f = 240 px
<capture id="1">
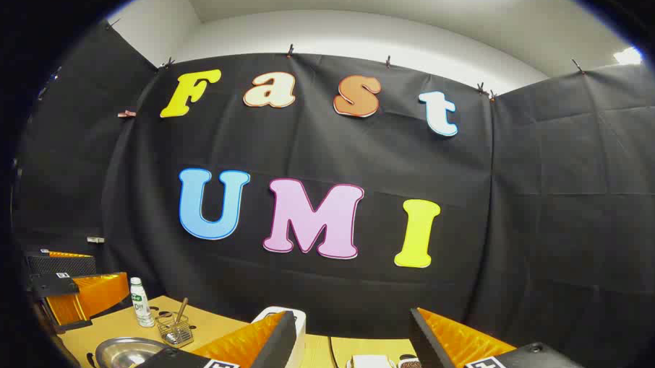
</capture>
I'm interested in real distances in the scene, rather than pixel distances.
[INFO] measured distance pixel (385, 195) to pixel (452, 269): 51.6 cm
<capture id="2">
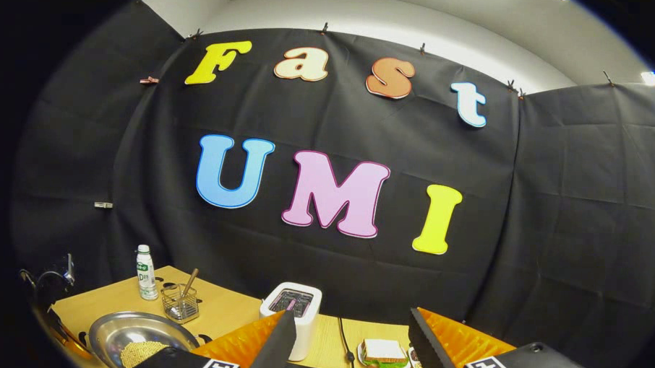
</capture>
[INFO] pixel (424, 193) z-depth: 92.8 cm
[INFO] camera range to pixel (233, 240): 89.6 cm
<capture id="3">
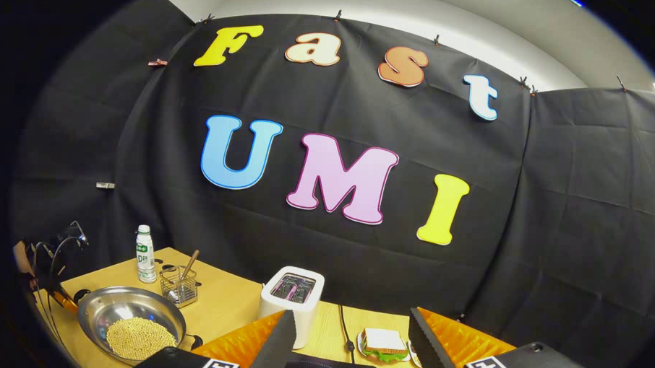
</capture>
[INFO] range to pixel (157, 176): 88.5 cm
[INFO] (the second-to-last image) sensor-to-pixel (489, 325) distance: 72.5 cm
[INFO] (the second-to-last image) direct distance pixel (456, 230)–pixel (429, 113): 63.8 cm
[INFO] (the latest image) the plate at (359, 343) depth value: 48.0 cm
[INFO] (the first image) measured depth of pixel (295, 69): 112.1 cm
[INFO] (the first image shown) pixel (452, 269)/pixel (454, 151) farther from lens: pixel (454, 151)
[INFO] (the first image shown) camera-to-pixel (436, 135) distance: 106.8 cm
